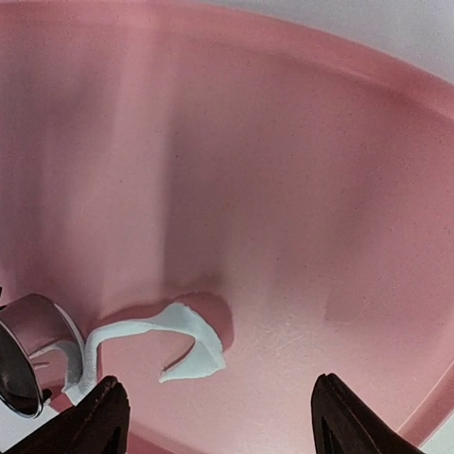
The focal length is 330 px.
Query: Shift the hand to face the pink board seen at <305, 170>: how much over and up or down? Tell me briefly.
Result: Just 2.5cm to the right and 5.8cm up.
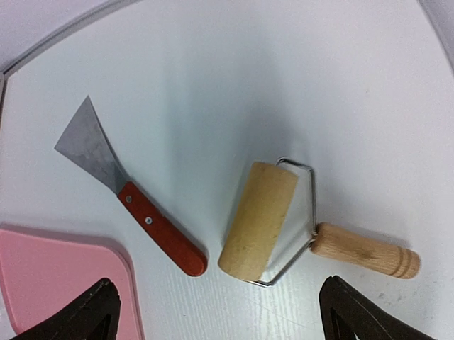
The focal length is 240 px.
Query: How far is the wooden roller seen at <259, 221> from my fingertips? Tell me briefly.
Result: The wooden roller seen at <259, 221> is 9.7cm away.
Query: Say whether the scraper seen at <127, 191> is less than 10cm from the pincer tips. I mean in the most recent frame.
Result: no
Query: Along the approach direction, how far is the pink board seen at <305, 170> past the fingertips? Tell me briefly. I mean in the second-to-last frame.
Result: 4.1cm ahead.
